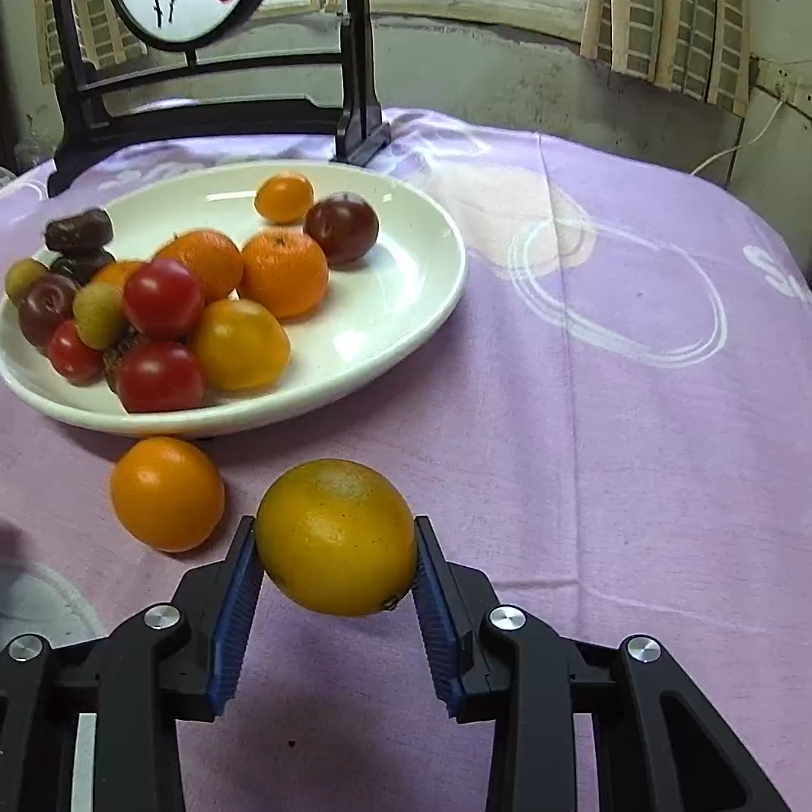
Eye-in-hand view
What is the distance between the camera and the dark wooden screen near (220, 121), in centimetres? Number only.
39.2
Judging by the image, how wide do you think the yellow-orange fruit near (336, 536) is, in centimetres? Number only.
3.8
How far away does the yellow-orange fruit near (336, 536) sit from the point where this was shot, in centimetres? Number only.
9.8
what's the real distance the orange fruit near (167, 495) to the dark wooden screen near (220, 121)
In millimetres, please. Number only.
411
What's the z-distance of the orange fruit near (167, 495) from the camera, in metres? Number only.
0.134
